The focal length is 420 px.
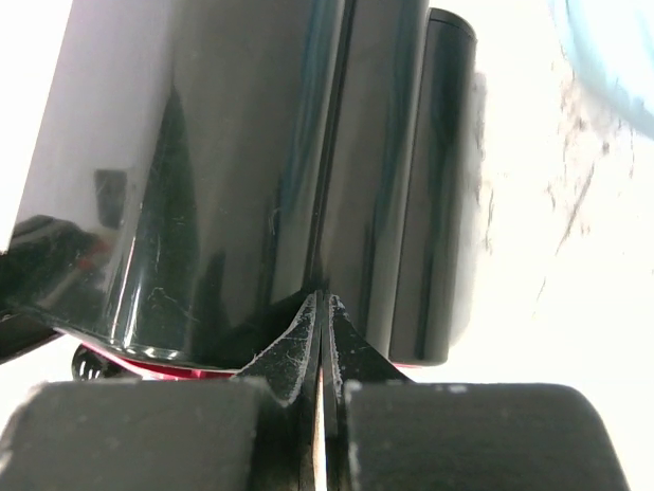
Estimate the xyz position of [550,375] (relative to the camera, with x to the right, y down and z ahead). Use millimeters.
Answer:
(112, 65, 205)

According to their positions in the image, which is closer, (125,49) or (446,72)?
(125,49)

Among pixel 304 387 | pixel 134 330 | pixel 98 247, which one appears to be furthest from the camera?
pixel 98 247

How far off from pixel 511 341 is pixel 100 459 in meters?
0.23

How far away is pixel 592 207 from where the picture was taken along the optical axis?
0.21 meters

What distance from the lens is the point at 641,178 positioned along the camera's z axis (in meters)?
0.20

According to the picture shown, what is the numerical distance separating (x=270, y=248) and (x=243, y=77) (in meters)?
0.06

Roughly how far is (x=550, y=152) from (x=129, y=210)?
21.4 cm

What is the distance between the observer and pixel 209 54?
5.63 inches

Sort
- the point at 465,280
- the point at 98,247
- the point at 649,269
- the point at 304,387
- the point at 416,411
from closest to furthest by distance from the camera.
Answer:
the point at 416,411
the point at 304,387
the point at 98,247
the point at 649,269
the point at 465,280

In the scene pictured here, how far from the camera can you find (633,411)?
0.597 feet

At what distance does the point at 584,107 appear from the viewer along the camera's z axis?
8.72 inches

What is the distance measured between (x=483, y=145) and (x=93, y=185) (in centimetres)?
21.3

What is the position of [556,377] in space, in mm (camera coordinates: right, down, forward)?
(114, 66, 204)

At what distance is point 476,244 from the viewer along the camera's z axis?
244 millimetres

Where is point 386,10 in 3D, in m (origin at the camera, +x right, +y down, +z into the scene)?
(0.025, -0.100, 0.176)

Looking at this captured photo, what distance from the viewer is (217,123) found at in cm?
14.0

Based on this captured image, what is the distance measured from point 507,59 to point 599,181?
0.324 feet

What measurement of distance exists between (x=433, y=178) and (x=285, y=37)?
0.10 m

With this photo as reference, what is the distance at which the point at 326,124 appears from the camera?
160mm

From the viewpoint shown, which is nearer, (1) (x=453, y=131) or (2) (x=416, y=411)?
(2) (x=416, y=411)

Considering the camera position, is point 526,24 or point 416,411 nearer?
point 416,411

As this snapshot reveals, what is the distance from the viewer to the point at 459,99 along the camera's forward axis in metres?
0.22
